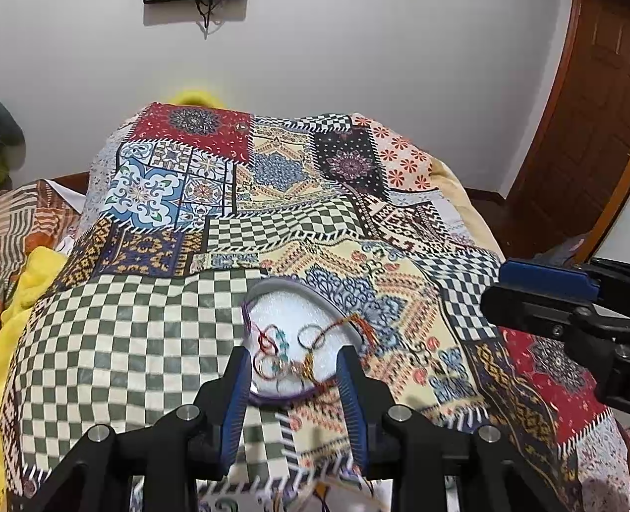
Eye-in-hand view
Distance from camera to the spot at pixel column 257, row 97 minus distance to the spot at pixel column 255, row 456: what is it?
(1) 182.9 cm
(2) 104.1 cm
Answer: 2
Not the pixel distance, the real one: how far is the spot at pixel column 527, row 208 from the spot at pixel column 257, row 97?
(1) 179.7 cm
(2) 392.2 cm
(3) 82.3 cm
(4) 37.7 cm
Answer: 1
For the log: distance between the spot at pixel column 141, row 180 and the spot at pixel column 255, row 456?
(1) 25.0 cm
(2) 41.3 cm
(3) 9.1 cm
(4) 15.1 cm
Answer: 2
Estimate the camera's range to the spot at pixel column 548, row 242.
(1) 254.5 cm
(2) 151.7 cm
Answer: 2
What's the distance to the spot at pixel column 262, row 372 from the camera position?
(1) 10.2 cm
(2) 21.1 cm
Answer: 2
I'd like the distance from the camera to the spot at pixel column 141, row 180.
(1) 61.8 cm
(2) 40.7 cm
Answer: 2
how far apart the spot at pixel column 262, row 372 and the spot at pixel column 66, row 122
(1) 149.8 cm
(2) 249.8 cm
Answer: 1
